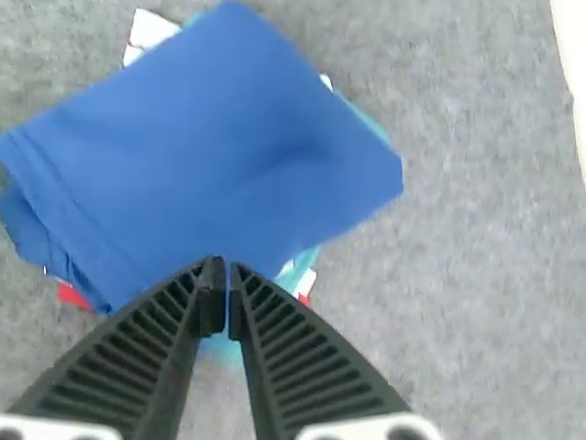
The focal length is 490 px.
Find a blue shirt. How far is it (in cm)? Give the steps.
Location: (205, 158)
Edge pixels: (39, 264), (329, 89)
Apparent size = sqrt((329 - 39)**2 + (264 - 89)**2) = 339 px
Physical size ~ 17.0 cm
Depth = focal length * physical size / apparent size = 490 * 17.0 / 339 = 24.6 cm
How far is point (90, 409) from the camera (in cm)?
8.0
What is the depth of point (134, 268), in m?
0.224
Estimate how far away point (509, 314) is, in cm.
38.0
